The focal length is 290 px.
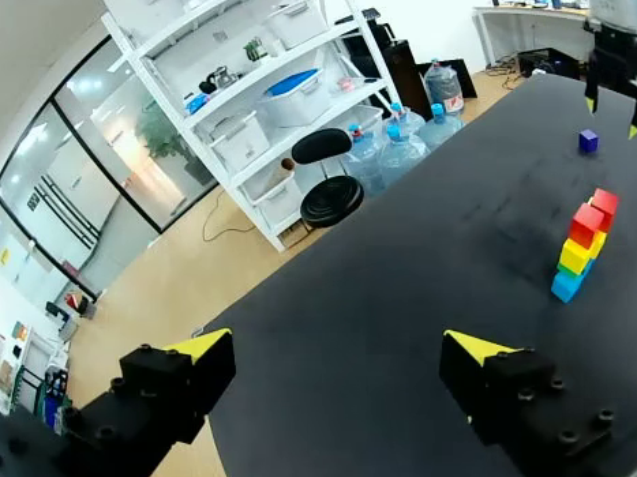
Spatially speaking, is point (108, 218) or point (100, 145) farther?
point (108, 218)

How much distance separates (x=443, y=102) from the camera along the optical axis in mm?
1863

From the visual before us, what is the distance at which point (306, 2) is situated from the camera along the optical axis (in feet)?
3.551

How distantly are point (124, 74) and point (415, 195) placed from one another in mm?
2942

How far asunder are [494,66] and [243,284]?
10.336 ft

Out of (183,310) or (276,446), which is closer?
(276,446)

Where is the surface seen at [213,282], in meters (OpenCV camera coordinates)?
(-0.763, 0.323, 1.973)

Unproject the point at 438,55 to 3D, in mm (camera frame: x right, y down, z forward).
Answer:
(1044, -1627, 2003)

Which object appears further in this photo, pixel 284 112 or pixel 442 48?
pixel 442 48

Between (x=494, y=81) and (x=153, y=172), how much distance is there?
3649 millimetres

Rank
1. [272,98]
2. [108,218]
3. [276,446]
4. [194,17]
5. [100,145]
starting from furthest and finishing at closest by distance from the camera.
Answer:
[108,218] > [100,145] > [272,98] > [194,17] > [276,446]

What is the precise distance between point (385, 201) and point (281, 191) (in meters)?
1.177

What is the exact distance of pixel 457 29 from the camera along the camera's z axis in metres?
1.880

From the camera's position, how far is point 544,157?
1.294ft

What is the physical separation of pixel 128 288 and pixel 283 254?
2163 mm

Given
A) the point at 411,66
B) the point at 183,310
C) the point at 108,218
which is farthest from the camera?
the point at 108,218

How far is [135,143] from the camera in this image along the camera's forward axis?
2512 millimetres

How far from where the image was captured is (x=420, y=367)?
30.4cm

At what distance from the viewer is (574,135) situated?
38.1 cm

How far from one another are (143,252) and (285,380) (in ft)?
11.295

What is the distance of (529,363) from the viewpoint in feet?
0.200

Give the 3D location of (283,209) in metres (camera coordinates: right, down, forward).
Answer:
(-0.214, -0.176, 1.716)

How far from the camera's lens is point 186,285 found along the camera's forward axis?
2128 millimetres
